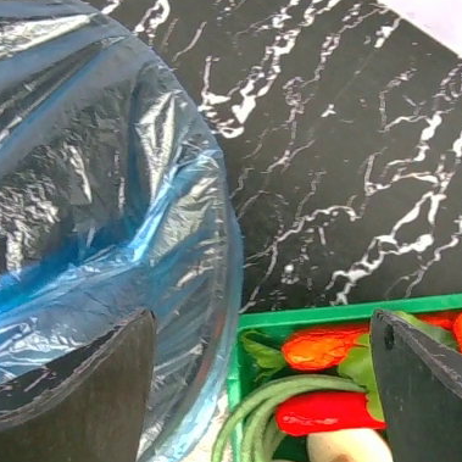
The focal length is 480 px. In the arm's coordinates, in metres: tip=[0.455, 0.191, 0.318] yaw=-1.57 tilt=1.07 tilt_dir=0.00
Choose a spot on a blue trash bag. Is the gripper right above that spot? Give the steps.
Blue trash bag: at (53, 201)
Where the gripper would land: (267, 344)
Gap right in the image ≈ -0.082 m
Gap up in the image ≈ 0.048 m
Image right, in the arm's axes = (cos(yaw), sin(yaw)) = (cos(-1.57), sin(-1.57)) = (0.001, -1.000)
Image up, in the arm's axes = (-sin(yaw), cos(yaw)) = (1.000, 0.001)
Move = gap right × image right + gap up × image up = -0.082 × (0.001, -1.000) + 0.048 × (1.000, 0.001) = (0.048, 0.082) m
Target = tip + move = (0.455, 0.191) + (0.048, 0.082) = (0.503, 0.273) m
Length of the move = √(0.048² + 0.082²) = 0.095 m
Lined up (within 0.02 m)? 0.095 ≥ 0.02, so no
